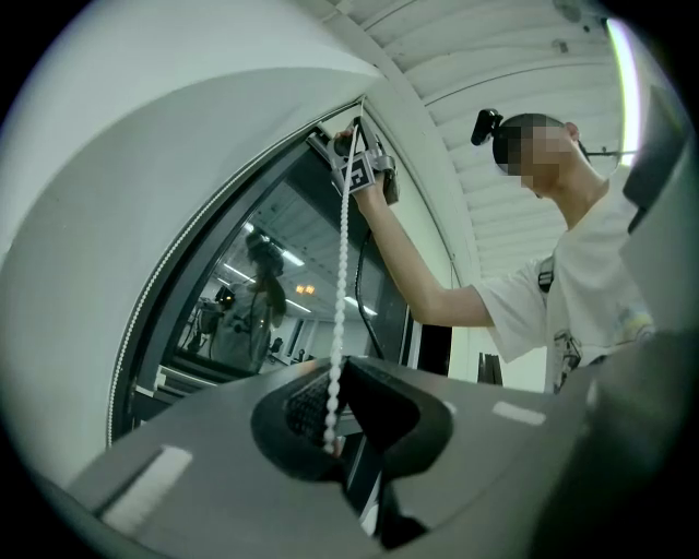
Checking: how far is pixel 441,313 from my camera right now (centimeters)? No need to be exact. Tell me briefly. Approximately 29 cm.
Please estimate how far pixel 284,135 lies from pixel 393,154. [centimeters] No need to be exact. Tell me briefly. Around 84 cm, point to point.
Find which of pixel 204,343 and pixel 284,135 lies farther from the camera. Answer in a sentence. I think pixel 284,135.
